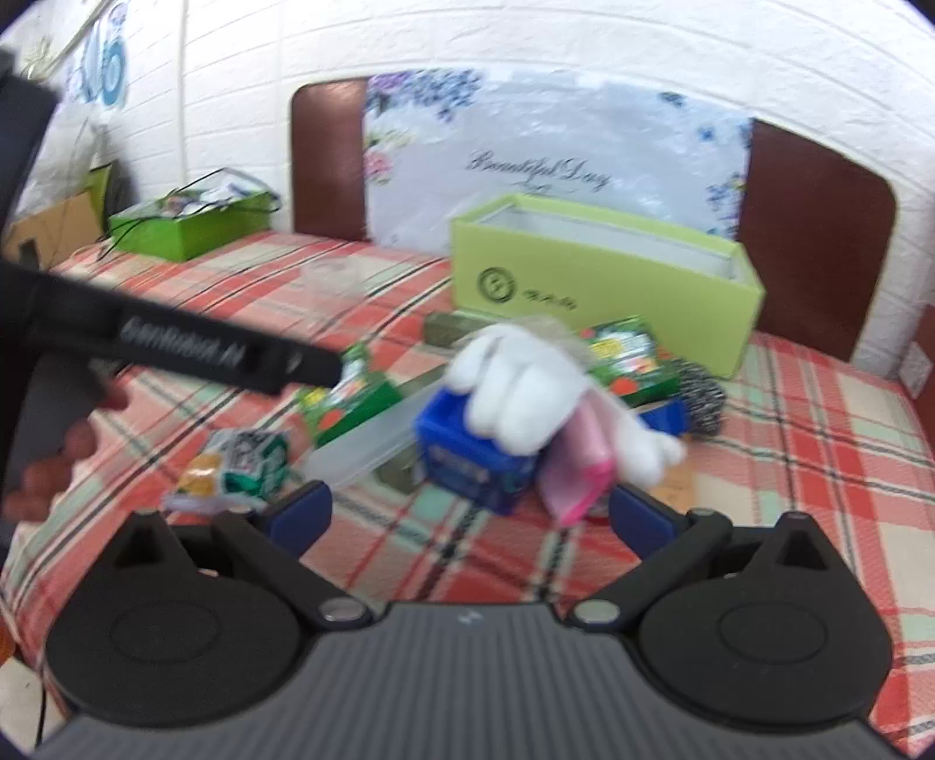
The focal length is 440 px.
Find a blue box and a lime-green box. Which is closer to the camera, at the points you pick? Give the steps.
Blue box: pixel (468, 465), depth ≈ 20.6 cm
Lime-green box: pixel (582, 265), depth ≈ 34.6 cm
Comparison: 20.6 < 34.6
Closer: blue box
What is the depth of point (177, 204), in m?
0.660
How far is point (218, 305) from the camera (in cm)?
42.3
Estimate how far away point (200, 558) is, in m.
0.076
